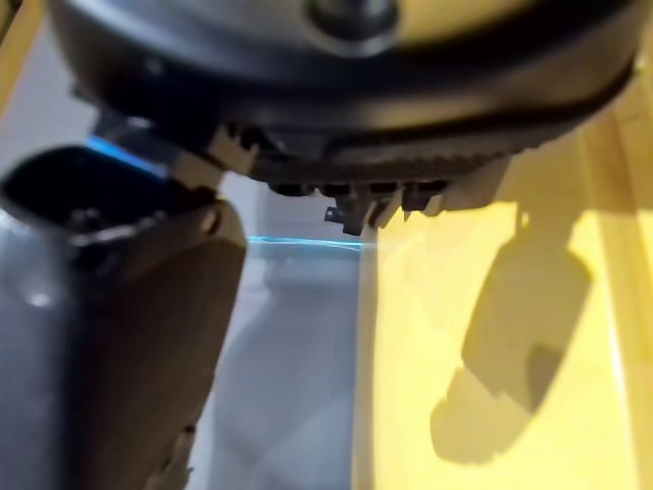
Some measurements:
1. If I'm looking through this camera, how far away is the surface at (636, 329)?
Close to 80 millimeters.
2. Checking: how far is the surface at (621, 396) from my camera right now?
The depth is 81 millimeters.
3. What's the as-the-crow-flies distance from the surface at (368, 170) to the surface at (634, 228)?
roughly 75 millimeters
4. What's the spatial distance between the surface at (636, 329) and the surface at (621, 396)?
Looks like 19 millimeters.
